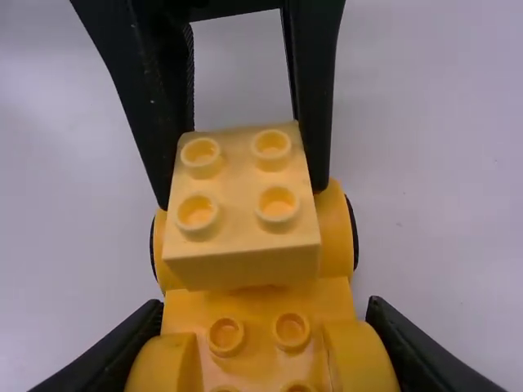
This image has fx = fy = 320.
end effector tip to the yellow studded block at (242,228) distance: 4 cm
